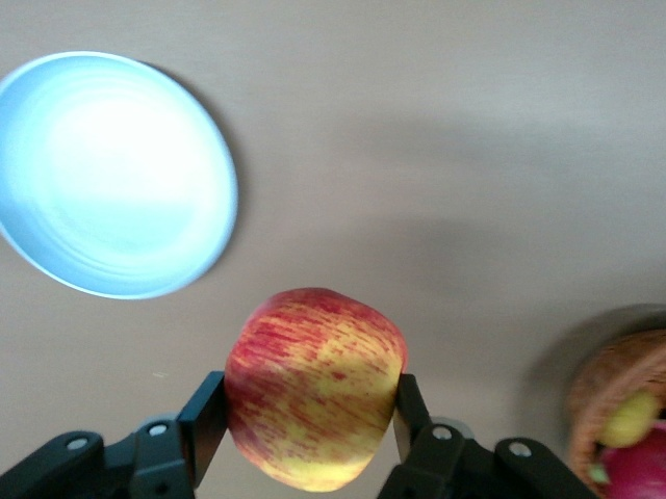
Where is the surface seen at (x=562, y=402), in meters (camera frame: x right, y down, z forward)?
(0.261, 0.172, 0.461)

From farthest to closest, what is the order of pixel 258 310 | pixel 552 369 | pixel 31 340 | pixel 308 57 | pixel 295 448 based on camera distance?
pixel 552 369 → pixel 31 340 → pixel 308 57 → pixel 258 310 → pixel 295 448

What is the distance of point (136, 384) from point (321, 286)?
0.731ft

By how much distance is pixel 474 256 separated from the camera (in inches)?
15.41

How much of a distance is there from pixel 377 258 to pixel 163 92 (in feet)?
0.755

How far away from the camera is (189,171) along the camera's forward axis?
1.117 feet

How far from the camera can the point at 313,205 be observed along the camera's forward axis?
365 mm

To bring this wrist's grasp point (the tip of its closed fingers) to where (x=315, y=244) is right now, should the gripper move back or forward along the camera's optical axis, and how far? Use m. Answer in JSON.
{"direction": "forward", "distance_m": 0.214}

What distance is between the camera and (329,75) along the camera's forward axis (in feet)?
1.079

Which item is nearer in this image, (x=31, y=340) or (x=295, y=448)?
(x=295, y=448)

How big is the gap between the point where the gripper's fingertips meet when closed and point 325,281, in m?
0.230

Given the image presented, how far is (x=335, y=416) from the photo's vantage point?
0.423ft

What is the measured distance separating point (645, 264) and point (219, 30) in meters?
0.455

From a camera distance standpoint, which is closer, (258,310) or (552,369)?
(258,310)

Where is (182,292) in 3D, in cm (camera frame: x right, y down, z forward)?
(-14.8, 3.7, 38.8)

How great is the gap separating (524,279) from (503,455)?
1.100ft

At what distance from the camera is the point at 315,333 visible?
0.137m

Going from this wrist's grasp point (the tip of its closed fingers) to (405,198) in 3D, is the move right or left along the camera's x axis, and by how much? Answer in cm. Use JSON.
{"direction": "right", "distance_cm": 7.3}

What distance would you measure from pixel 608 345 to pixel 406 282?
242 mm

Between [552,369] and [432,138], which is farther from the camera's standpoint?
[552,369]

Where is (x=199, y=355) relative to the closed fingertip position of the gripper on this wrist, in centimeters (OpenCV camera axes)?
(-13.0, 4.2, 24.8)

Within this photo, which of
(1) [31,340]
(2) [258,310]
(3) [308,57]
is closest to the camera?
(2) [258,310]

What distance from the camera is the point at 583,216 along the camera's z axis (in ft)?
1.259

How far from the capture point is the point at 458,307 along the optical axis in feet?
1.346

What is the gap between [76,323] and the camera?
39.3 cm

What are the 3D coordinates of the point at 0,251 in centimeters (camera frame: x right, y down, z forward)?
(-30.4, -0.3, 36.2)

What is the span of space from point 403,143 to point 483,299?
0.179 m
